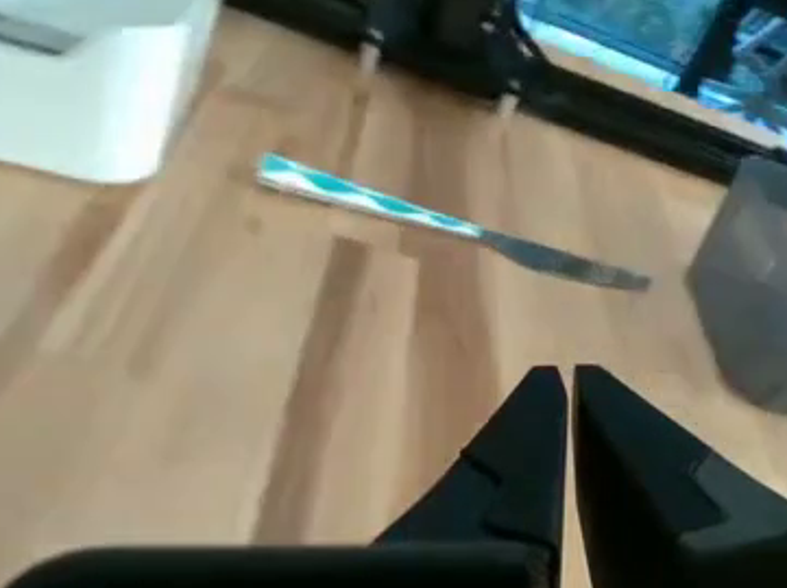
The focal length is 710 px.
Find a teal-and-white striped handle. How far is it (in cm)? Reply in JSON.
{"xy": [282, 175], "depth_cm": 36.0}
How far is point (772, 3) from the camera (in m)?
2.131
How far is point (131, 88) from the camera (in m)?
0.282
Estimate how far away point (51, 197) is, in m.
0.298
